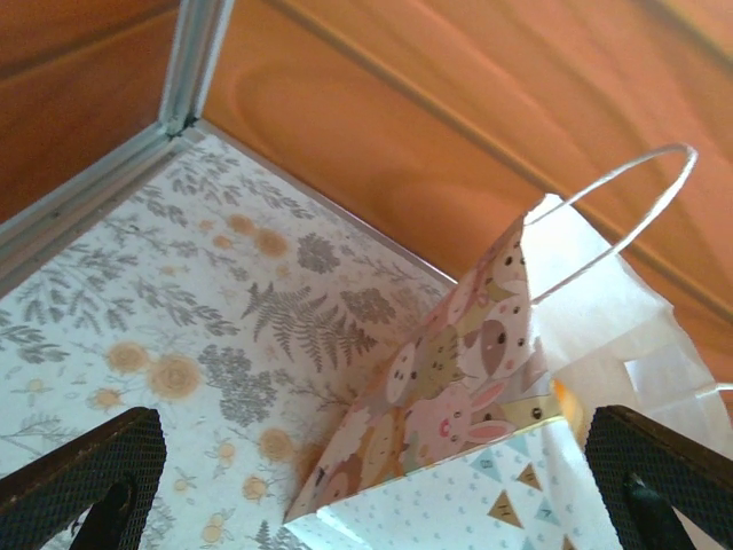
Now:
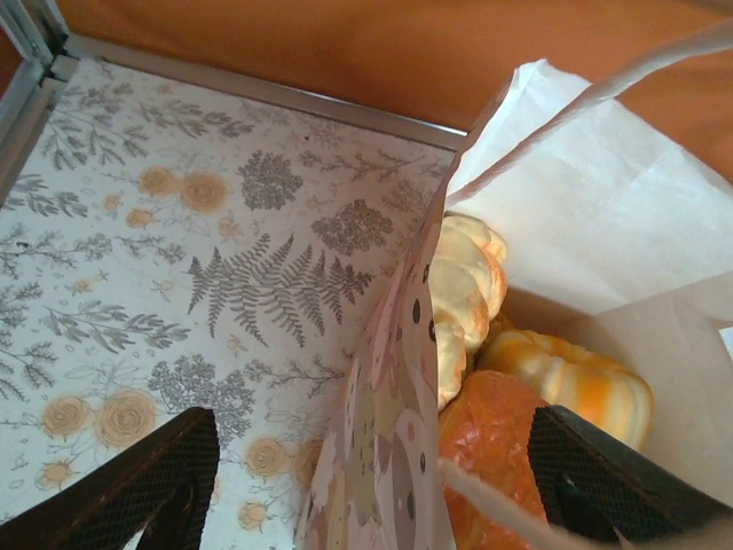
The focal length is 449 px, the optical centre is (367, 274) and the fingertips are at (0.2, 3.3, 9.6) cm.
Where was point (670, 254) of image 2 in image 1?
[600, 321]
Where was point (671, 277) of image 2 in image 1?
[600, 338]
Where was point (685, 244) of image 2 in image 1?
[608, 312]
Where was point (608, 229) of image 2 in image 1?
[568, 302]
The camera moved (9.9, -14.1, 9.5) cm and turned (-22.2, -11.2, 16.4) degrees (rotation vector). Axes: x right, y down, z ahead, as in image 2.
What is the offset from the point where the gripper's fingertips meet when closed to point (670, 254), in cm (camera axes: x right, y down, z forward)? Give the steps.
Match in image 1: (600, 321)
Lens distortion: small
Without the rotation = (600, 321) rotated by (22.2, 11.2, -16.4) degrees = (725, 40)
Shift in y = 40 - 254 = -214 px
Pixels from centre = 40 - 274 = -234 px
Depth = (focal length * move down - pixels from centre * move ahead) / shift = (449 * (-14.1) - (-234) * 9.5) / (-214) = (-6330.9 - (-2223)) / (-214) = -4107.9 / (-214) = 19.2 cm
Right of the camera: about 13.2 cm
Down from the camera: about -0.8 cm
Offset = (right, down, depth) - fingertips = (13.2, -0.8, 19.2) - (0.2, 3.3, 9.6) = (13.0, -4.1, 9.6) cm
Between the fingers? no
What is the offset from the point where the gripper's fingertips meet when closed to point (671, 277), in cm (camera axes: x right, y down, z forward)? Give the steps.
Match in image 1: (600, 338)
Lens distortion: small
Without the rotation = (600, 338) rotated by (22.2, 11.2, -16.4) degrees = (726, 61)
Shift in y = 61 - 277 = -216 px
Pixels from centre = 61 - 274 = -213 px
Depth = (focal length * move down - pixels from centre * move ahead) / shift = (449 * (-14.1) - (-213) * 9.5) / (-216) = (-6330.9 - (-2023.5)) / (-216) = -4307.4 / (-216) = 19.9 cm
Right of the camera: about 13.7 cm
Down from the camera: about 0.2 cm
Offset = (right, down, depth) - fingertips = (13.7, 0.2, 19.9) - (0.2, 3.3, 9.6) = (13.5, -3.1, 10.3) cm
Between the fingers? no
